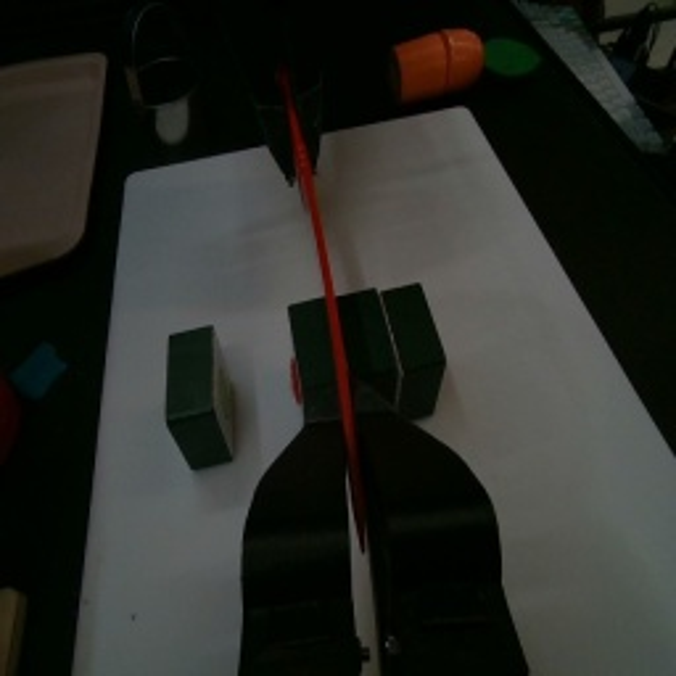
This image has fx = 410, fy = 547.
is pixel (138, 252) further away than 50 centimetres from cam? no
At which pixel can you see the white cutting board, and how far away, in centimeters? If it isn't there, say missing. (503, 294), 24.9 centimetres
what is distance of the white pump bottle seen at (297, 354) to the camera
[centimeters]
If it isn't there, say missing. missing
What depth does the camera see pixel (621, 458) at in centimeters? Close to 19.6 centimetres.
